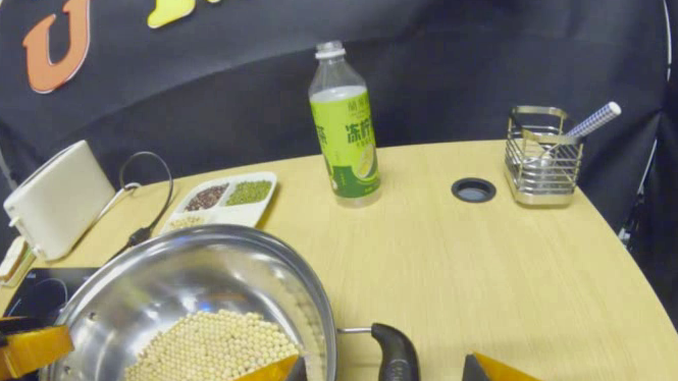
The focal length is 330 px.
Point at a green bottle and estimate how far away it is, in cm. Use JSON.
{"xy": [340, 93], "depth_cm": 30.0}
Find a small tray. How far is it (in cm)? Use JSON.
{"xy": [244, 212], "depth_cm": 39.1}
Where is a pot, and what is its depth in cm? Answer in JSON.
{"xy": [208, 268], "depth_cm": 25.7}
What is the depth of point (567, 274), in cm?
26.4
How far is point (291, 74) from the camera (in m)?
0.525
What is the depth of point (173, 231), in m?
0.255
